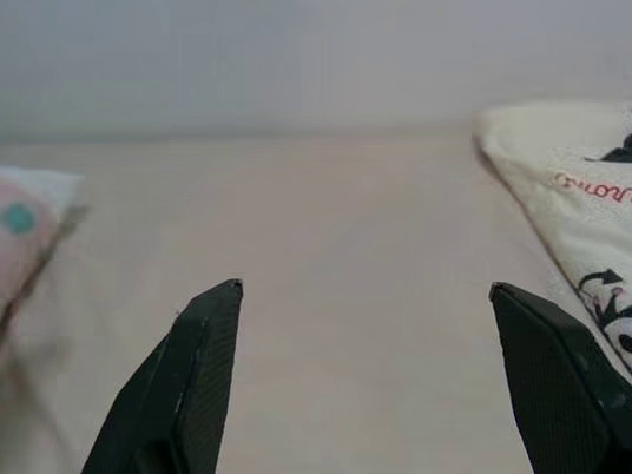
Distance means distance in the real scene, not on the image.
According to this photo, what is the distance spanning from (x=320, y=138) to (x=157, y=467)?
851 mm

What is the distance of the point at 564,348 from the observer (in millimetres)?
79

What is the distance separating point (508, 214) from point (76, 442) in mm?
585

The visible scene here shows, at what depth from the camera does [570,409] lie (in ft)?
0.245

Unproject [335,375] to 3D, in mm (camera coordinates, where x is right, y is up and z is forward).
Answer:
(19, -136, 473)

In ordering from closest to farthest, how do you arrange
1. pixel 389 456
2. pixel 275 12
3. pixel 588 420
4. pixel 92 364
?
pixel 588 420
pixel 389 456
pixel 92 364
pixel 275 12

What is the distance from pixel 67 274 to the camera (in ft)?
1.987

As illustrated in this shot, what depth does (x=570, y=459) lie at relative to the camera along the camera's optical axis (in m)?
0.074

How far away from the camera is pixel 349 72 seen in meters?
0.843

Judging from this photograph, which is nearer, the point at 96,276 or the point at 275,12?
the point at 96,276

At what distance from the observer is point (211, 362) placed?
0.084 m

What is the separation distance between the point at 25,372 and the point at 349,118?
64.2 cm

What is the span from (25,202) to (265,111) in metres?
0.440

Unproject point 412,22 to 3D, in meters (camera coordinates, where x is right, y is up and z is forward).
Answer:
(0.161, 0.359, 0.805)

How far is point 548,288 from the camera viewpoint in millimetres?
555

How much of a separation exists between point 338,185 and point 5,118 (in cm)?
62.6

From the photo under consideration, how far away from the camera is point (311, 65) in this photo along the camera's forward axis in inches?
32.90

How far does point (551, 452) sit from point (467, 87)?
867 mm

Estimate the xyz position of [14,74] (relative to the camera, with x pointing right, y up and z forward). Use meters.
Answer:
(-0.523, 0.282, 0.840)

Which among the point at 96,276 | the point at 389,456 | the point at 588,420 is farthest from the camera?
the point at 96,276

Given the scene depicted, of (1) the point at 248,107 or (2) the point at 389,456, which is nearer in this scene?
(2) the point at 389,456

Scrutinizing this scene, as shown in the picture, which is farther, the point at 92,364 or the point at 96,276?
the point at 96,276

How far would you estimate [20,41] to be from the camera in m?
0.815
